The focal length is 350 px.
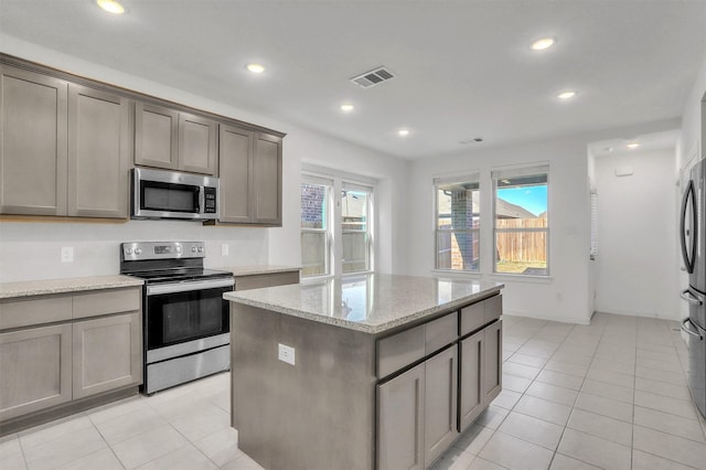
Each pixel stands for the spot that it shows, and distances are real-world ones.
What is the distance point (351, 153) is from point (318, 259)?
5.55 ft

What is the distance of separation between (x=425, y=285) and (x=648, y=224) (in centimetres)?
517

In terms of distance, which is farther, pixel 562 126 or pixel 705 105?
pixel 562 126

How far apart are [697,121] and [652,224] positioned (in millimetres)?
2861

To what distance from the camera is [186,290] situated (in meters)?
2.89

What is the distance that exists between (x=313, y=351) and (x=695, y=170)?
2.98 m

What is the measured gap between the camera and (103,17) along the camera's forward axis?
2303 mm

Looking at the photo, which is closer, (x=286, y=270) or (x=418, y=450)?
(x=418, y=450)

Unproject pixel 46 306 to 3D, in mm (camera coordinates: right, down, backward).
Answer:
(-1976, 459, -2285)

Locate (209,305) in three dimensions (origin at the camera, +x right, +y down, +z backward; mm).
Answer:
(-1245, 606, -3061)

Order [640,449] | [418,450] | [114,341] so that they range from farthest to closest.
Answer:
1. [114,341]
2. [640,449]
3. [418,450]

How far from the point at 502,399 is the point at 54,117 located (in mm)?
3864

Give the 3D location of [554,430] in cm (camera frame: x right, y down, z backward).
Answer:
(129, 125, -226)

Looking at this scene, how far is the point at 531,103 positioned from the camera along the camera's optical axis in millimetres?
3791

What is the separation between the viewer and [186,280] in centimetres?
289

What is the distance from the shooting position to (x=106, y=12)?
7.41ft

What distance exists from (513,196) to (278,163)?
3820 mm

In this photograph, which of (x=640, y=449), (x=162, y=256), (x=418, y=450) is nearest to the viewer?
(x=418, y=450)

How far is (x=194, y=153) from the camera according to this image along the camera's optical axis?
10.8ft

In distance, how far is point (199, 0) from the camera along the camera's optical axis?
2.14 meters

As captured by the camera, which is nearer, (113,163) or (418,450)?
(418,450)

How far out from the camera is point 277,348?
1785 mm

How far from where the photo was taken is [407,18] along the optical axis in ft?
7.56
